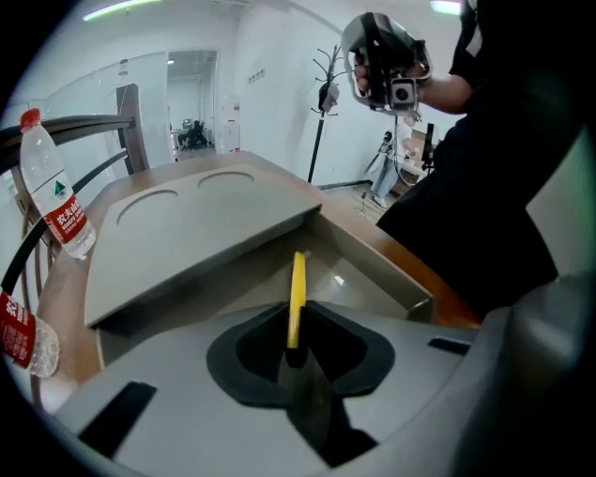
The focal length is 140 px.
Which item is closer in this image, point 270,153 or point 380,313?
point 380,313

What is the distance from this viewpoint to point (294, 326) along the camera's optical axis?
0.10m

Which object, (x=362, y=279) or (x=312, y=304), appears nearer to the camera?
(x=312, y=304)

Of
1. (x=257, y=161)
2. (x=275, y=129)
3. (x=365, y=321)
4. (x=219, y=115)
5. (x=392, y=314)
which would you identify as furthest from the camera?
(x=219, y=115)

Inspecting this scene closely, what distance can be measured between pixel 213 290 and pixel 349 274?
14.6cm

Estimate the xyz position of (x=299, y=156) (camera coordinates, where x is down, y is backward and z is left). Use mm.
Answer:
(-1110, -1742, -26)

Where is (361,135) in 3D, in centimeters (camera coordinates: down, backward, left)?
(-174.3, -195.8, -108.7)

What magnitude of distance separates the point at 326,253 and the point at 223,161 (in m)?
0.47

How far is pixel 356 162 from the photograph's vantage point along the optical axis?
232.3cm

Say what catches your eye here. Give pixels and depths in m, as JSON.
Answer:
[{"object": "open grey box", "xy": [369, 272], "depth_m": 0.152}]

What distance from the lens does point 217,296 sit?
11.8cm

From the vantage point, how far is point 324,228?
177 mm

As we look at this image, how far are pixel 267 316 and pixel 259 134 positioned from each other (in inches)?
78.16

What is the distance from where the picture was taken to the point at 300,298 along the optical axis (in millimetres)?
117

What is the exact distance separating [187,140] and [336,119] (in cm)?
392.5

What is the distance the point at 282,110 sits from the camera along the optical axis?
122.7cm

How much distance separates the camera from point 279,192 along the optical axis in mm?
186

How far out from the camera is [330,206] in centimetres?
27.7
